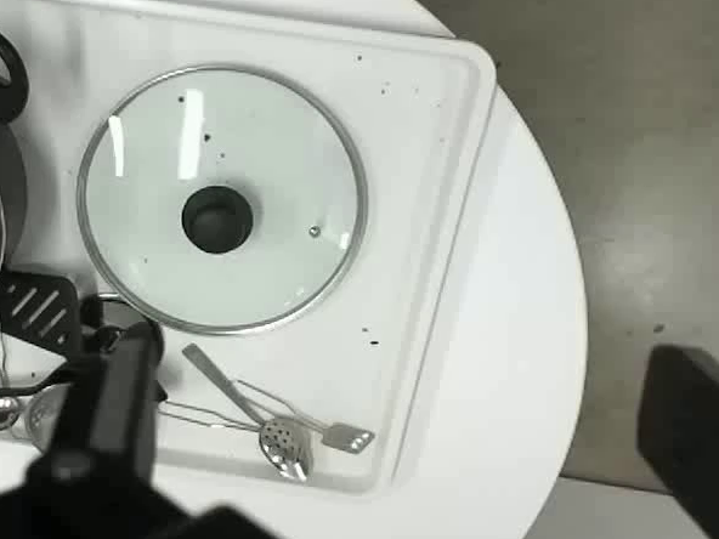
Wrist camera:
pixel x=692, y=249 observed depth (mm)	1620
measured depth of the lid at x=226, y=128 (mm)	734
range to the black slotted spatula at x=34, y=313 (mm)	778
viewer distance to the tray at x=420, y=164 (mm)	750
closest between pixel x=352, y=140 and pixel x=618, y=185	pixel x=352, y=140
